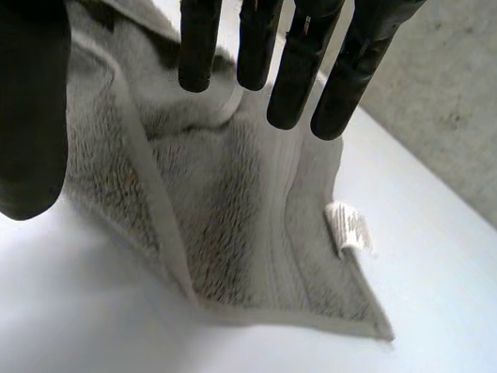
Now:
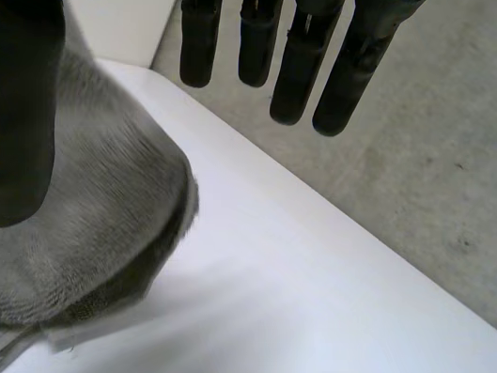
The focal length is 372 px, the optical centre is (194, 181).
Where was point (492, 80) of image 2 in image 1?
out of view
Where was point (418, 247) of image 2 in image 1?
[407, 123]
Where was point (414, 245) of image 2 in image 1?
[404, 121]
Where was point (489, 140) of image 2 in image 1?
out of view
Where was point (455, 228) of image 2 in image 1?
[449, 102]
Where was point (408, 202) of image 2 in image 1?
[406, 74]
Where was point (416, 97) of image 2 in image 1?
out of view
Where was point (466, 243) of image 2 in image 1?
[458, 118]
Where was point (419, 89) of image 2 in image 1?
out of view
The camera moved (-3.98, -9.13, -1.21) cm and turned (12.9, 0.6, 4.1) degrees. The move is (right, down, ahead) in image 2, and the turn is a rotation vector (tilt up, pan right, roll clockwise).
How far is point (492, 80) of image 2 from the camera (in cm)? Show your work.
Match in image 1: out of view, so can't triangulate
Depth by eye ≈ 52.1 cm
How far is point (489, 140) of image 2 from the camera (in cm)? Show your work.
Match in image 1: out of view, so can't triangulate
Depth by eye ≈ 52.6 cm
